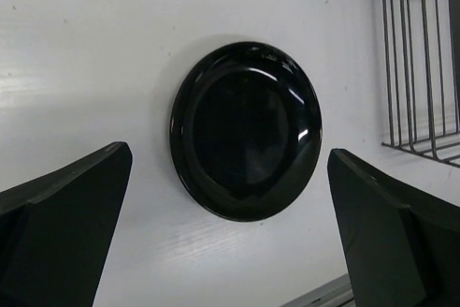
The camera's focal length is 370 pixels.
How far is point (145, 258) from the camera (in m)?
0.274
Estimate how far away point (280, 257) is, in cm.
34.2
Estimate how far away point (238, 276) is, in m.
0.317
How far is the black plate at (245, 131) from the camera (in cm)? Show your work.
True size: about 14.7 cm
Edge pixels: (245, 42), (245, 220)
Apparent size = 220 - 42 = 178 px
Distance from the camera = focal length * true size / apparent size = 370 * 14.7 / 178 = 30.6 cm
